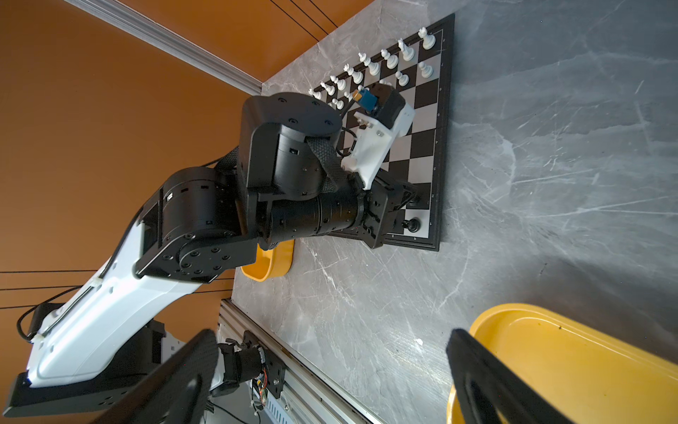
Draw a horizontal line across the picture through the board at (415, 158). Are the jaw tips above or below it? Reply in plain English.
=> In the picture, the jaw tips are below the board at (415, 158).
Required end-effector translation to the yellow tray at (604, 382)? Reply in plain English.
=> Looks like 239 mm to the right, 134 mm down and 56 mm forward.
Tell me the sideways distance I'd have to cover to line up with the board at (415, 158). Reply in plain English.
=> Best guess: 127 mm to the right.
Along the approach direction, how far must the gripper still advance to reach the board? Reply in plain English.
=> 278 mm forward.
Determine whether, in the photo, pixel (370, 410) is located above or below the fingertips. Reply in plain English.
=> In the photo, pixel (370, 410) is below the fingertips.
